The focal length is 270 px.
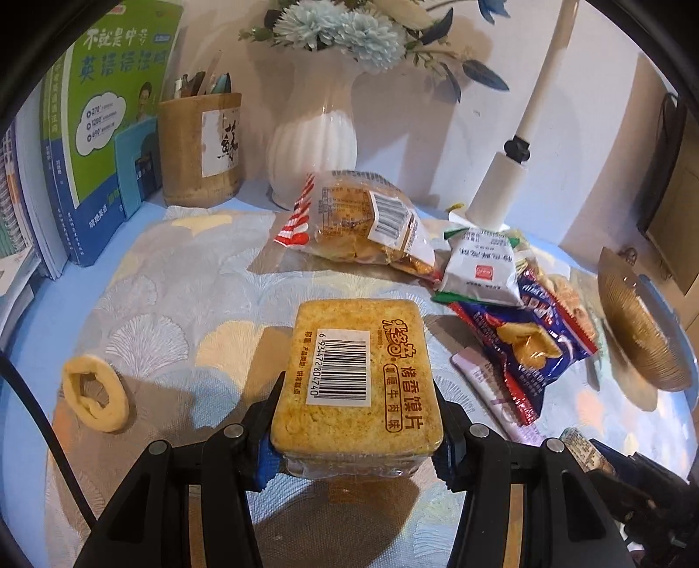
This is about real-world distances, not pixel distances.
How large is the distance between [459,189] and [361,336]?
0.335 meters

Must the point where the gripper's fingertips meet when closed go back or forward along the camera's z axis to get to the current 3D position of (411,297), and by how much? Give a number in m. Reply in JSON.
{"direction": "forward", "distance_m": 0.054}

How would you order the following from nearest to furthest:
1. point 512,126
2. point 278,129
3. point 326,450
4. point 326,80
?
point 326,450, point 326,80, point 278,129, point 512,126

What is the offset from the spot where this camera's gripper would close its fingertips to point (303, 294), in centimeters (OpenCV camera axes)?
(-2.8, -4.3, 3.5)

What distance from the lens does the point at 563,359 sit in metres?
0.126

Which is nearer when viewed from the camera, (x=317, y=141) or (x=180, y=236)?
(x=180, y=236)

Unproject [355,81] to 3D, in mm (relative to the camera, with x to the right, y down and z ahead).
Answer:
(7, -255, 223)

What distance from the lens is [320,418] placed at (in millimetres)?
74

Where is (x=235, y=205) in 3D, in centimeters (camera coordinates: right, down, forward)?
(-12.1, -10.9, 25.3)

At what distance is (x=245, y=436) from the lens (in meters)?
0.068

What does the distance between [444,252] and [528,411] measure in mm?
133

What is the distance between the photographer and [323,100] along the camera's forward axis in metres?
0.182

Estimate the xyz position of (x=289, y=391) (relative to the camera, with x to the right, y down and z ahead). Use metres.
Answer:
(-0.019, 0.026, 0.080)

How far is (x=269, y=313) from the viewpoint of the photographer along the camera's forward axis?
0.150m

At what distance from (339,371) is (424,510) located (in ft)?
0.263

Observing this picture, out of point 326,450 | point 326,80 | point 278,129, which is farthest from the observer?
point 278,129

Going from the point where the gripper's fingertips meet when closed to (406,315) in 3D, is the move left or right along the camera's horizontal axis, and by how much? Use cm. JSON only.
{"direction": "right", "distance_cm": 2.3}

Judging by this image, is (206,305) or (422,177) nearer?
(206,305)

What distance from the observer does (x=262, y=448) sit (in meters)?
0.067

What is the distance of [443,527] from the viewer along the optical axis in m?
0.086

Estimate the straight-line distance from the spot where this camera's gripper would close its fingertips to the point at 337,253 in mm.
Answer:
83

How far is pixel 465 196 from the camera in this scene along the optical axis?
0.342m

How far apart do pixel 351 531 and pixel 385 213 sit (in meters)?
0.178

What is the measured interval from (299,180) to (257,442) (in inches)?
8.75

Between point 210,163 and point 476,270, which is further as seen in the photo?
point 210,163

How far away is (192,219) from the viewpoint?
0.644ft

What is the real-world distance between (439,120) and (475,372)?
0.975 feet
